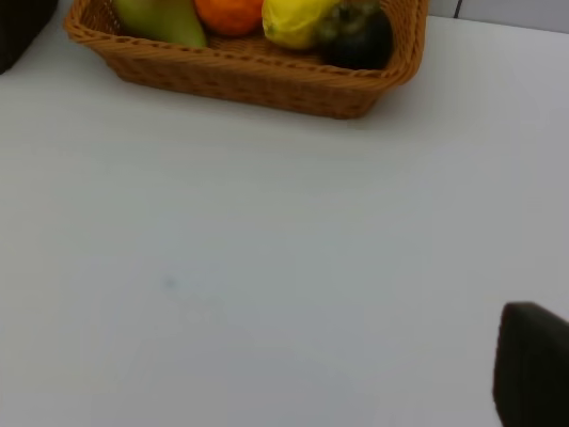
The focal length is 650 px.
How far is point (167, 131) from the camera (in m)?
0.543
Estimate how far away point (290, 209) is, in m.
0.488
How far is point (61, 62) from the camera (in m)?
0.602
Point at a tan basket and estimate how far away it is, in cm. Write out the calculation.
Location: (238, 75)
Endpoints: (74, 2), (424, 43)
Size in the image = sqrt((424 - 74)^2 + (43 - 2)^2) = 352 px
Actual size ≈ 29.6 cm
Distance = focal length * actual size / size in the image = 650 * 29.6 / 352 = 54.7 cm
